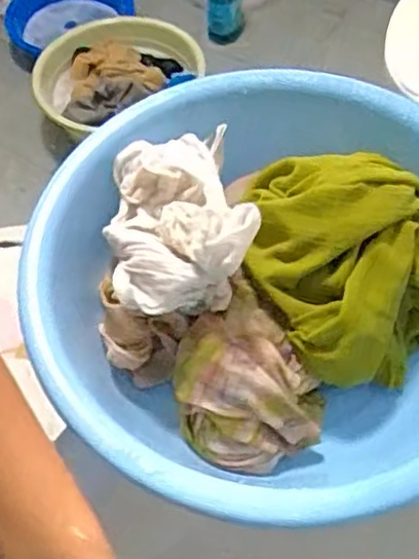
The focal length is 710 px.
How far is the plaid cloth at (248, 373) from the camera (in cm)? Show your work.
Edges: (195, 319), (286, 456)
Physical size ~ 11.6 cm
Apparent size = sqrt((286 - 195)**2 + (456 - 319)**2) = 164 px
Distance from the camera = focal length * physical size / apparent size = 710 * 11.6 / 164 = 50.2 cm
